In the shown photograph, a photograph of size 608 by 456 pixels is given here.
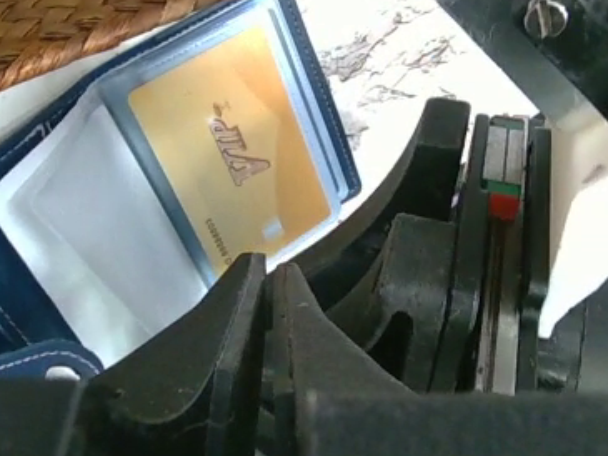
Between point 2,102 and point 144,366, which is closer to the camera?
point 144,366

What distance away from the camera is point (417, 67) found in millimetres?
295

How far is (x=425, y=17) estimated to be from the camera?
288 mm

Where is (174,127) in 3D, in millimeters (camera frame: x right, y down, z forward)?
(-44, -35, 221)

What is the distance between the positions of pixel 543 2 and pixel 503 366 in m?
0.059

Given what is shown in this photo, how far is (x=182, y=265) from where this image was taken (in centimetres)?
24.3

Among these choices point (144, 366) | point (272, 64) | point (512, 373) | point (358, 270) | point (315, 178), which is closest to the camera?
point (144, 366)

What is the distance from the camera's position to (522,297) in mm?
117

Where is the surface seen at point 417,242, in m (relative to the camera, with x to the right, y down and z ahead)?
(0.021, 0.003, 0.121)

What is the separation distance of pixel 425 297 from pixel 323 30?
0.173 metres

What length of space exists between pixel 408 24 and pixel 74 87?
0.149m

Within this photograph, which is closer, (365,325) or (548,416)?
(548,416)

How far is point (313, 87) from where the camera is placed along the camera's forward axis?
0.848ft

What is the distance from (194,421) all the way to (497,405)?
3.8cm

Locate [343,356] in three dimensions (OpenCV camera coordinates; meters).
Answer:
(0.006, 0.018, 0.092)

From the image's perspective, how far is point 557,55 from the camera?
0.094 meters

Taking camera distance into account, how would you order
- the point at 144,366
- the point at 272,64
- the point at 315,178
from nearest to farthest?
the point at 144,366 < the point at 272,64 < the point at 315,178

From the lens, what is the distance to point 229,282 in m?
0.127

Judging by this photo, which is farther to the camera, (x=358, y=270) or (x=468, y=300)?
(x=358, y=270)

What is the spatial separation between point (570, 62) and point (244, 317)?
0.209 ft

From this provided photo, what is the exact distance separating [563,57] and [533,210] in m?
0.039

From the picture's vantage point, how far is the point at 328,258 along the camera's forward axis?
17.5 cm

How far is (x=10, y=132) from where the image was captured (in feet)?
0.672
